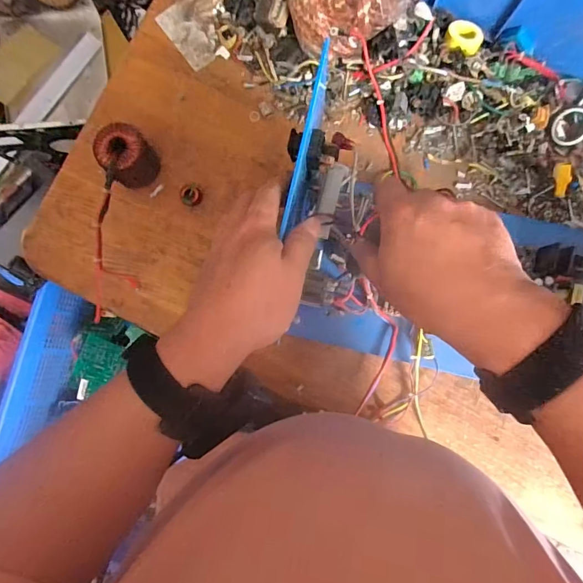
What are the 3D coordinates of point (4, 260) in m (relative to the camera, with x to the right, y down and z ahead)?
(-0.639, -0.069, 0.915)

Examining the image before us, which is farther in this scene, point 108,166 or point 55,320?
point 55,320

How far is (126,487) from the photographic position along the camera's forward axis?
240 millimetres

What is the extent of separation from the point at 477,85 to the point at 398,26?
126 millimetres

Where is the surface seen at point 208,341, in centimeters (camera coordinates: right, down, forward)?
(-4.9, 3.0, 24.3)

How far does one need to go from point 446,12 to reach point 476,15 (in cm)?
3.9

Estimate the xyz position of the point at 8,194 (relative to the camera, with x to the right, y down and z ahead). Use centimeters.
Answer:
(-63.4, -21.6, 92.2)

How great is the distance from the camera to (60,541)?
0.225 metres

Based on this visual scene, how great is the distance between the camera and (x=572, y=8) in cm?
47.7

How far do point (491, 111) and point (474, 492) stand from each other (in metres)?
0.483

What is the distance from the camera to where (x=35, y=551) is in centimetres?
21.8

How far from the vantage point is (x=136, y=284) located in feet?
1.874

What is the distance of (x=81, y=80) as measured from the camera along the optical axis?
3.047ft

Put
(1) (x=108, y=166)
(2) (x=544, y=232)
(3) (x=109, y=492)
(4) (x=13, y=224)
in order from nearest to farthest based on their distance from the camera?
(3) (x=109, y=492)
(1) (x=108, y=166)
(2) (x=544, y=232)
(4) (x=13, y=224)

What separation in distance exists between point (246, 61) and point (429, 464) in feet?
1.826

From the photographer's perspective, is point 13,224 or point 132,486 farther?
point 13,224

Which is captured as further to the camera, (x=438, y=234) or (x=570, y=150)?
(x=570, y=150)

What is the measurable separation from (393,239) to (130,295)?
1.414 feet

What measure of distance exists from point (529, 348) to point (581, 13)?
19.25 inches

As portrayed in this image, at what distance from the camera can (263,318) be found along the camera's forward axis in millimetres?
254

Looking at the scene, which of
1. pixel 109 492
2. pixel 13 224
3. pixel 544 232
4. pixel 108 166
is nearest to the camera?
pixel 109 492

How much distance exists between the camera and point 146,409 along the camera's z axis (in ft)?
0.787

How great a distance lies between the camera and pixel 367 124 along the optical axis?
0.580 metres
